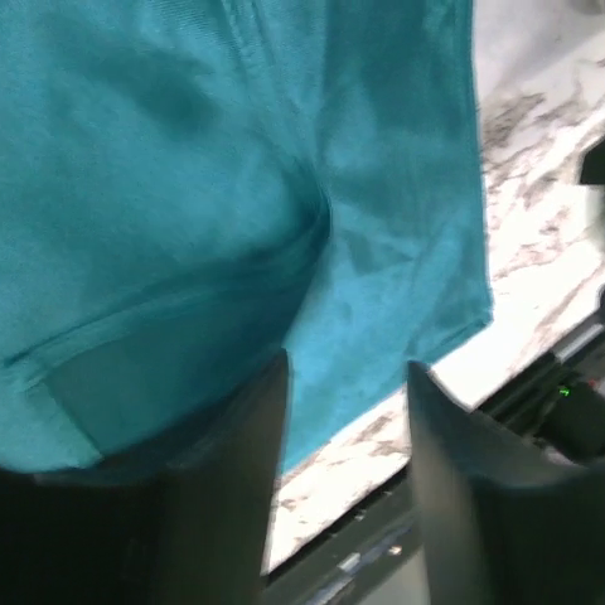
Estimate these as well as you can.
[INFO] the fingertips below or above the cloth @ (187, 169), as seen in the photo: below
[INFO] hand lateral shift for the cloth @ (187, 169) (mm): 48 left
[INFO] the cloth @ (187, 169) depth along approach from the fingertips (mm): 48
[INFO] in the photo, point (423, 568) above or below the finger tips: below
